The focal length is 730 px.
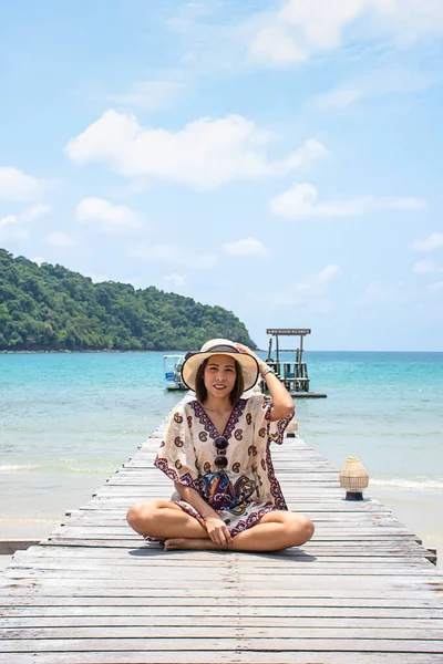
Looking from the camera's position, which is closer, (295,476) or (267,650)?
(267,650)

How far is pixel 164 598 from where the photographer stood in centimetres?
361

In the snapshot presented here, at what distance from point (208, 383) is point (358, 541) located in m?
1.49

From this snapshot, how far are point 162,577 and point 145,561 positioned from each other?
0.36 metres

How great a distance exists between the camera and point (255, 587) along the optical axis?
3.79m

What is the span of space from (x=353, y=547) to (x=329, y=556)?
31 cm

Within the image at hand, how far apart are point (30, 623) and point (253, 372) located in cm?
203

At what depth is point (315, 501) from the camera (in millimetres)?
6316

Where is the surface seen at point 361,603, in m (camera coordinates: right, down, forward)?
(0.68, 1.33, 3.54)

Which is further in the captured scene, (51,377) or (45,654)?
(51,377)

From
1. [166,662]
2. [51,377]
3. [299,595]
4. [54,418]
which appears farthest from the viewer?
[51,377]

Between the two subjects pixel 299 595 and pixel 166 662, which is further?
pixel 299 595

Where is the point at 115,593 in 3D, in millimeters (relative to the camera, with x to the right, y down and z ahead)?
(-534, 1322, 3666)

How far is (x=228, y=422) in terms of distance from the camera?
4621 mm

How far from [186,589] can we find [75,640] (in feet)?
2.55

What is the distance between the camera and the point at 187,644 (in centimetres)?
306

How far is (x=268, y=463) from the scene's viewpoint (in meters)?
4.70

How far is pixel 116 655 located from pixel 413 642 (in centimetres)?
125

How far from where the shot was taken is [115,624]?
128 inches

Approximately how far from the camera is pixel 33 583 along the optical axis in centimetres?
381

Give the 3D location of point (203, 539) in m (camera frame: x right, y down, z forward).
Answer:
(-0.11, 1.29, 4.52)

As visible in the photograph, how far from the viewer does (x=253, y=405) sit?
4.68 m

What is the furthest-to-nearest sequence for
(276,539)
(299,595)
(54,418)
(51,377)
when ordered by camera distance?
1. (51,377)
2. (54,418)
3. (276,539)
4. (299,595)
